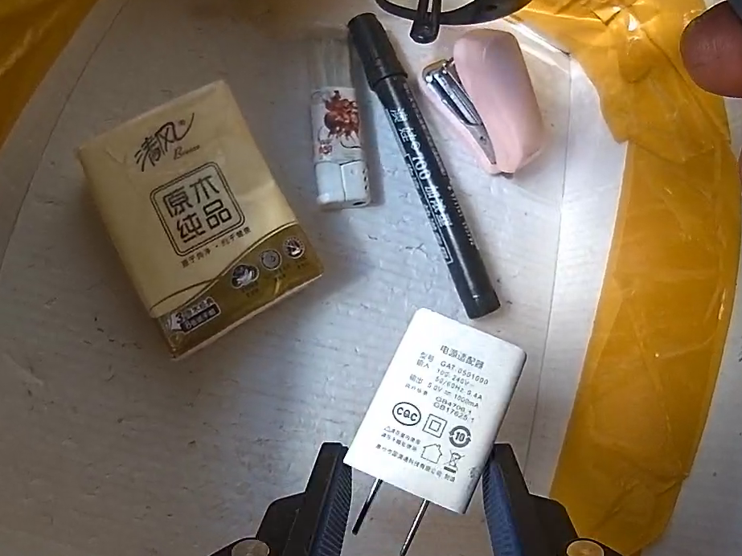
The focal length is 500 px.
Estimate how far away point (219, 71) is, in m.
0.159
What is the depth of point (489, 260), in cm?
20.1
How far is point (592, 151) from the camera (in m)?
0.212
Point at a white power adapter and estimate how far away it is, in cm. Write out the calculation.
Location: (440, 405)
Edge pixels: (366, 412), (486, 460)
Span in the image = √((486 - 366)² + (460 - 412)²) = 129 px
Physical span ≈ 3.0 cm
Distance from the camera = focal length × physical span / span in the image = 500 × 3.0 / 129 = 11.6 cm
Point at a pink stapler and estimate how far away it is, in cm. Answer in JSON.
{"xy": [484, 92], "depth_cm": 17.3}
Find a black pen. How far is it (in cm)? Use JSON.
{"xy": [386, 75], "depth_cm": 17.6}
